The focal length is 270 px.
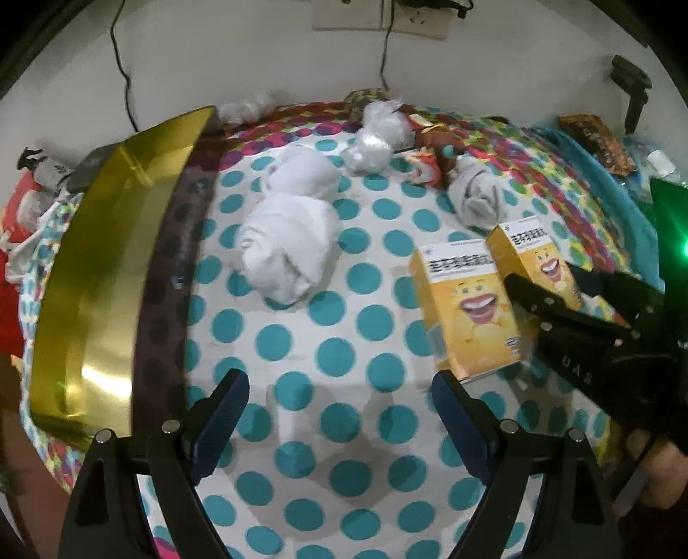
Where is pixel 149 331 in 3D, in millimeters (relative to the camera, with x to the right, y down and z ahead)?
(-109, 20, 122)

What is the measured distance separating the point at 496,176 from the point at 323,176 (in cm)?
20.3

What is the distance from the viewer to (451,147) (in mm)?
169

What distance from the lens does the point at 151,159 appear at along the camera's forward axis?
0.254 metres

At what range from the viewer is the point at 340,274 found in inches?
7.32

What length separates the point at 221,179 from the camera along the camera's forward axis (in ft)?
0.767

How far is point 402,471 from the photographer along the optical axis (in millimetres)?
131

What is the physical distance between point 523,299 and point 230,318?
0.653 ft

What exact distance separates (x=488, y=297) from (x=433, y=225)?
0.282ft

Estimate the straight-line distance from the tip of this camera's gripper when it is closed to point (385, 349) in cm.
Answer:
4.4

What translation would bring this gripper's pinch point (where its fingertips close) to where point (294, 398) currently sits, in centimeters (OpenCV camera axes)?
(-2.7, 2.7, 2.1)

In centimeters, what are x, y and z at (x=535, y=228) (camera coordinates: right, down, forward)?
(15.6, -5.4, 16.3)

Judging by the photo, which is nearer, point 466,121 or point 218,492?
point 218,492

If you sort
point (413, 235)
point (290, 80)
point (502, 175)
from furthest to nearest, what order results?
point (290, 80), point (502, 175), point (413, 235)

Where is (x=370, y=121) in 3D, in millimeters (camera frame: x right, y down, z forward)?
(27, -154, 194)

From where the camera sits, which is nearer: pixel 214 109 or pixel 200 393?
pixel 200 393

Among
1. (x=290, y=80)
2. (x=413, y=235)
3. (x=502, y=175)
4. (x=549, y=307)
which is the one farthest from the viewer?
(x=290, y=80)

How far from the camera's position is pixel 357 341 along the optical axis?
0.166m

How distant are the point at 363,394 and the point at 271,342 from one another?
6.8 centimetres

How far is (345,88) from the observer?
285 mm

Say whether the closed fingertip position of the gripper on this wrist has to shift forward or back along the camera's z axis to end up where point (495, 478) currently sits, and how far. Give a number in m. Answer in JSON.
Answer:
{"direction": "back", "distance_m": 0.083}

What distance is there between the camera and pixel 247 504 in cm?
12.1

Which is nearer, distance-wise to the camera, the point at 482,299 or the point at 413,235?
the point at 482,299

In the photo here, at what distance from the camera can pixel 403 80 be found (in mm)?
269

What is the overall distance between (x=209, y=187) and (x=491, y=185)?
257 mm

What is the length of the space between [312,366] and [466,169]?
20.5cm

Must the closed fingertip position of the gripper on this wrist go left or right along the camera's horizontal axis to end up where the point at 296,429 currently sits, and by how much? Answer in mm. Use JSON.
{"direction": "left", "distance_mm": 26}
